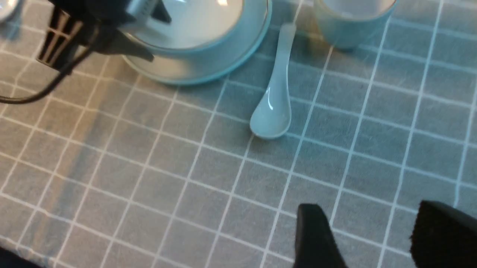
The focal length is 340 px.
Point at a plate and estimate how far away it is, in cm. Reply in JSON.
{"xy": [194, 68], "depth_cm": 35.1}
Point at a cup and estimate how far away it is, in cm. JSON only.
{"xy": [351, 19], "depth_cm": 29.0}
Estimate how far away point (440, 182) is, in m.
0.31
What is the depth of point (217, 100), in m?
0.36
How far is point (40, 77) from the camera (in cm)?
39.9
